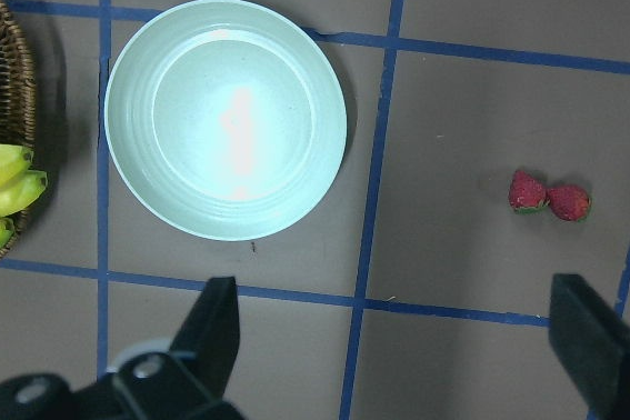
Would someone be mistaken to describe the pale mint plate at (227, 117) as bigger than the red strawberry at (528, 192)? no
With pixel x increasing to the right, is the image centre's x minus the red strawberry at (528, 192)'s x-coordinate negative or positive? negative
